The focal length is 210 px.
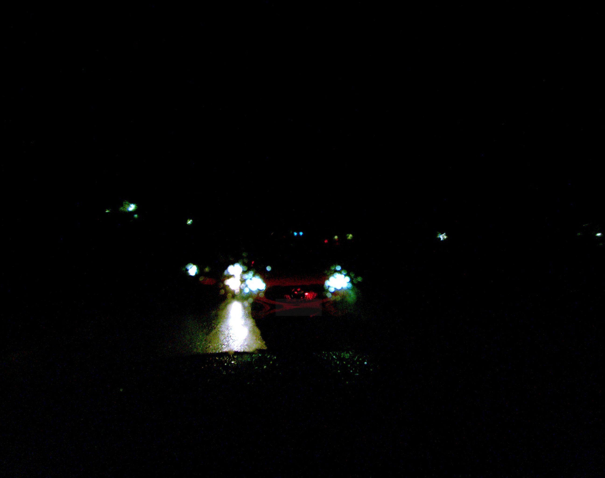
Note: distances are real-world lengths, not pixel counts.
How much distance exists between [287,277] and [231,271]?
2805mm

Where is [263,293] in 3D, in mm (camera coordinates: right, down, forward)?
(-636, 813, 3345)

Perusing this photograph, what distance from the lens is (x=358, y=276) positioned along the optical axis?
8950 millimetres

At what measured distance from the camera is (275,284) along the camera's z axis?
3.52 meters

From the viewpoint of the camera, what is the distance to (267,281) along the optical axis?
3693 millimetres

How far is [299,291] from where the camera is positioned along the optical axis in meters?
3.29

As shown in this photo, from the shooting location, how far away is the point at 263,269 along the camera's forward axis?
14.3ft

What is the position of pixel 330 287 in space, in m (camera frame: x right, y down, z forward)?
(0.44, 0.76, 3.48)

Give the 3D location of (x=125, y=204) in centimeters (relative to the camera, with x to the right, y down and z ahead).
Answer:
(-4963, -1027, 5922)

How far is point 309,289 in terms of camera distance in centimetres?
335

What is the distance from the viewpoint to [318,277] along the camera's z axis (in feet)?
12.4

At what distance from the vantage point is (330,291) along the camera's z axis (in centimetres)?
336

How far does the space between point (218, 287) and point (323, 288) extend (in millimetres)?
3491

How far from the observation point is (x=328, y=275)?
12.9ft

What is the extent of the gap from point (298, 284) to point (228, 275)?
3135 mm
